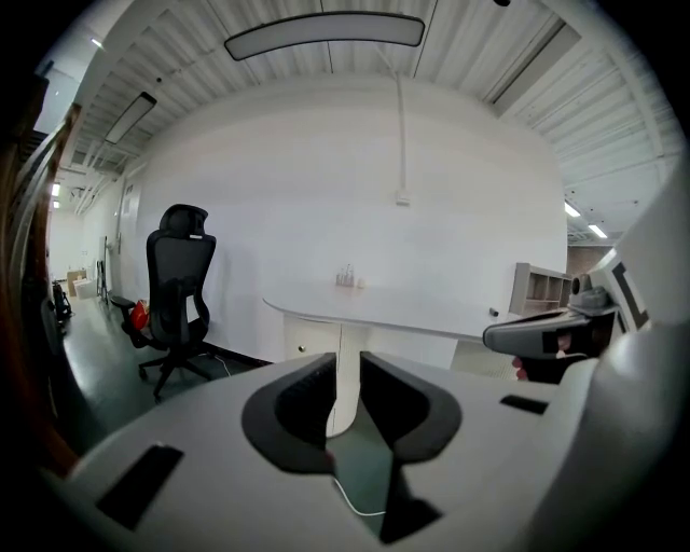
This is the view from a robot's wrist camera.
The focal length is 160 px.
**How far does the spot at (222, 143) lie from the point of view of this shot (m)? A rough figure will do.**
Approximately 0.94 metres

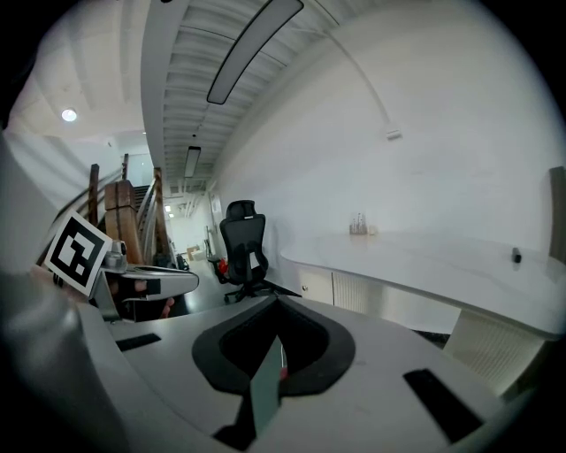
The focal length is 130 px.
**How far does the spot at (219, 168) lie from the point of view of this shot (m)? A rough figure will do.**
Approximately 2.52 metres

